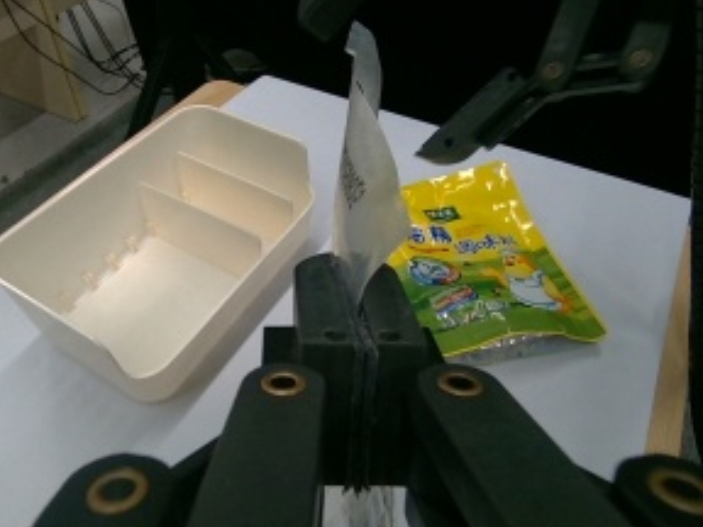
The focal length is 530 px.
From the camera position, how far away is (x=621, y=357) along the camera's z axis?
41.9cm

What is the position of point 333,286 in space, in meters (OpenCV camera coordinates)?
(-0.004, 0.005, 0.106)

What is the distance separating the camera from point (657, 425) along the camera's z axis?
0.383 metres

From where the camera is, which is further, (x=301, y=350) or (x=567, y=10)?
(x=567, y=10)

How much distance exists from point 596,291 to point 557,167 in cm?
16.7

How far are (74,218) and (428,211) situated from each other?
0.308 m

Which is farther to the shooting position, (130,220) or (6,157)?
(6,157)

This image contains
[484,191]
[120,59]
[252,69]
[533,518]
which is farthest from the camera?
[120,59]

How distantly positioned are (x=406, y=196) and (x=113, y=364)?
308mm

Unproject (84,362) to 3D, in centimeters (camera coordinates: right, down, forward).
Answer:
(-19.8, 7.3, 37.0)

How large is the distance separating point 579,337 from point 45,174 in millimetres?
1479

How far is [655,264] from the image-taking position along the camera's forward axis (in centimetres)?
48.7

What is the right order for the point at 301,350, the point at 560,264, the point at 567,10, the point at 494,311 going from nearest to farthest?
the point at 301,350 < the point at 567,10 < the point at 494,311 < the point at 560,264

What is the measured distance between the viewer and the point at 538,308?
1.344 ft

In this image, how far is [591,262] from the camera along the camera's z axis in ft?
1.588

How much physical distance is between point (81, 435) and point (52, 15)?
57.51 inches

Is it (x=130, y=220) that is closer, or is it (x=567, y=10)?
(x=567, y=10)

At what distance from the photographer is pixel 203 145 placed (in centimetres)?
47.3

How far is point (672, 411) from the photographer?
39.2cm

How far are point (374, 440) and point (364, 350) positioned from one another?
14 mm

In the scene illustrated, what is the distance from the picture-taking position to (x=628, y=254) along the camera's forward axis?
1.617 ft

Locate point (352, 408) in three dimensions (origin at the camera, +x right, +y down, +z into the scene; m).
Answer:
(0.000, 0.023, 0.083)

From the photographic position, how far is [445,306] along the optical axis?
410 millimetres
